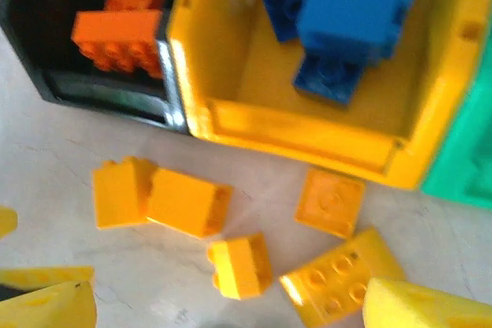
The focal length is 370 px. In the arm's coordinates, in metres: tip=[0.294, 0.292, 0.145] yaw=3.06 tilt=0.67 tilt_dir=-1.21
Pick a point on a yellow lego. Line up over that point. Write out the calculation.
Yellow lego: pixel (326, 289)
Where the gripper would land: (298, 247)
Offset right in the picture: about 0.017 m
Offset up in the picture: about -0.019 m
Picture right, in the arm's axes = (cos(yaw), sin(yaw)) = (cos(3.06), sin(3.06)) = (-0.997, 0.082)
Picture up, in the arm's axes = (-sin(yaw), cos(yaw)) = (-0.082, -0.997)
Move = offset right * picture right + offset up * picture up = 0.017 * (-0.997, 0.082) + (-0.019) * (-0.082, -0.997) = (-0.015, 0.020) m
Target = tip + move = (0.294, 0.292) + (-0.015, 0.020) = (0.279, 0.312) m
Length of the move = sqrt((-0.015)^2 + 0.020^2) = 0.025 m
Lined up to begin with (within 0.02 m)? 0.025 >= 0.02, so no
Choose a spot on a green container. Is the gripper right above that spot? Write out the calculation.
Green container: pixel (477, 169)
Where the gripper would land: (298, 247)
Offset right in the picture: about 0.081 m
Offset up in the picture: about 0.039 m
Picture right, in the arm's axes = (cos(yaw), sin(yaw)) = (cos(3.06), sin(3.06)) = (-0.997, 0.082)
Picture up, in the arm's axes = (-sin(yaw), cos(yaw)) = (-0.082, -0.997)
Move = offset right * picture right + offset up * picture up = 0.081 * (-0.997, 0.082) + 0.039 * (-0.082, -0.997) = (-0.084, -0.032) m
Target = tip + move = (0.294, 0.292) + (-0.084, -0.032) = (0.210, 0.260) m
Length of the move = sqrt((-0.084)^2 + (-0.032)^2) = 0.090 m
Lined up (within 0.02 m)? 0.090 >= 0.02, so no
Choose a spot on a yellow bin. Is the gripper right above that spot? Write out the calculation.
Yellow bin: pixel (236, 72)
Where the gripper would land: (298, 247)
Offset right in the picture: about -0.030 m
Offset up in the picture: about 0.105 m
Picture right, in the arm's axes = (cos(yaw), sin(yaw)) = (cos(3.06), sin(3.06)) = (-0.997, 0.082)
Picture up, in the arm's axes = (-sin(yaw), cos(yaw)) = (-0.082, -0.997)
Move = offset right * picture right + offset up * picture up = -0.030 * (-0.997, 0.082) + 0.105 * (-0.082, -0.997) = (0.021, -0.107) m
Target = tip + move = (0.294, 0.292) + (0.021, -0.107) = (0.315, 0.185) m
Length of the move = sqrt(0.021^2 + (-0.107)^2) = 0.109 m
Lined up (within 0.02 m)? 0.109 >= 0.02, so no
